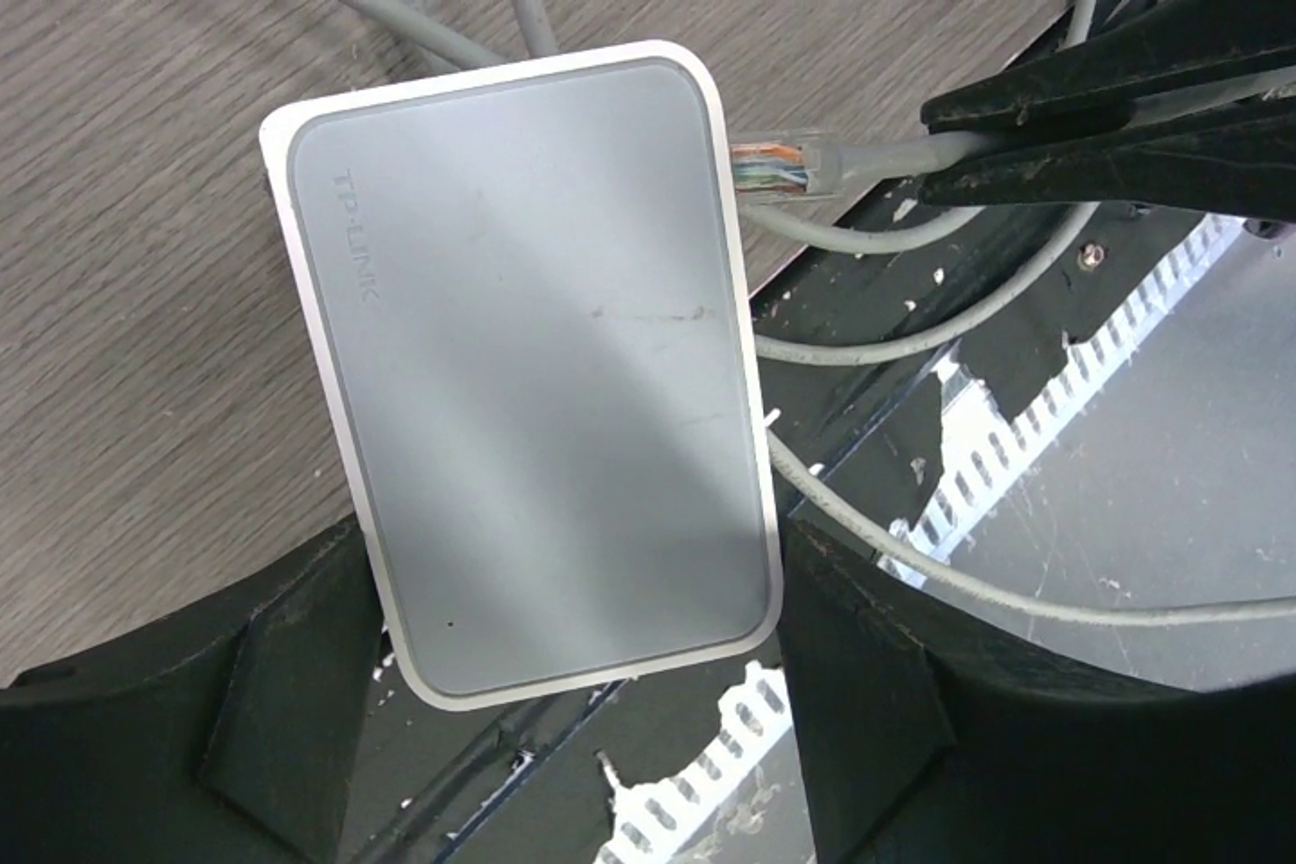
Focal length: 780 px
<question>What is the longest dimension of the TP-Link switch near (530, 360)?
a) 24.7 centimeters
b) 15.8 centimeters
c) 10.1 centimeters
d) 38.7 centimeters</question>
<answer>c)</answer>
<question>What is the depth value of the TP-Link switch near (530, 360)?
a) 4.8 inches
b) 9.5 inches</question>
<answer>a)</answer>
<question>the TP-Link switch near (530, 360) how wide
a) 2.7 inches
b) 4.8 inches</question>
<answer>a)</answer>
